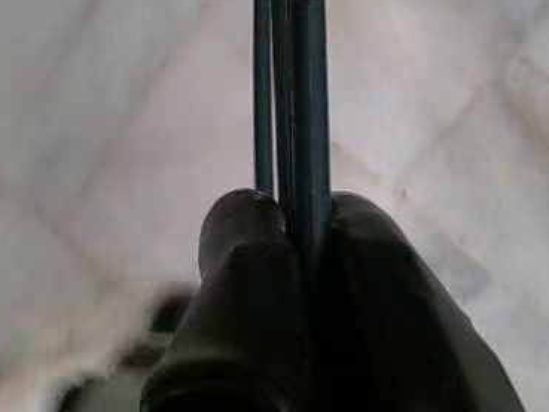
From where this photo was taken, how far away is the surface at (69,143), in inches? 23.7 in.
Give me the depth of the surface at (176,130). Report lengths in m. Looks like 0.617 m.
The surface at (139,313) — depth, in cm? That's 61.8 cm.
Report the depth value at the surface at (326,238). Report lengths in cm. It's roughly 8.1 cm from the lens.
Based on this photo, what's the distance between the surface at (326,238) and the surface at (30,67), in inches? About 23.4 in apart.
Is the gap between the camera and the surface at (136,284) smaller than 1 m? Yes
